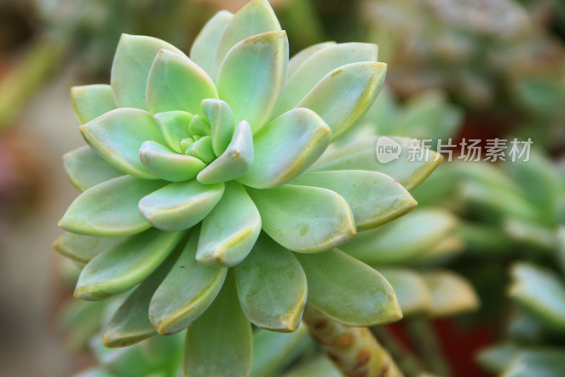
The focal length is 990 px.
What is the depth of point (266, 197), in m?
0.253
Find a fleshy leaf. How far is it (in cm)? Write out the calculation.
Position in the image: (364, 194)
Endpoints: (301, 175), (412, 209)
Apparent size = √((412 - 301)² + (209 - 175)²) = 116 px
Real size ≈ 2.8 cm
Distance = focal length × real size / apparent size = 990 × 2.8 / 116 = 23.9 cm
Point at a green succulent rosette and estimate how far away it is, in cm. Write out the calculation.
Position in the image: (229, 187)
Endpoints: (117, 344), (342, 43)
Apparent size = √((342 - 117)² + (344 - 43)²) = 376 px
Real size ≈ 9.4 cm
Distance = focal length × real size / apparent size = 990 × 9.4 / 376 = 24.8 cm
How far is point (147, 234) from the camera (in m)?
0.257
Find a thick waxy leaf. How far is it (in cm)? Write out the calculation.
Position in the image: (372, 164)
Endpoints: (323, 155), (439, 164)
Apparent size = √((439 - 323)² + (164 - 155)²) = 116 px
Real size ≈ 3.0 cm
Distance = focal length × real size / apparent size = 990 × 3.0 / 116 = 25.6 cm
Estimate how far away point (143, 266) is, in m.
0.244
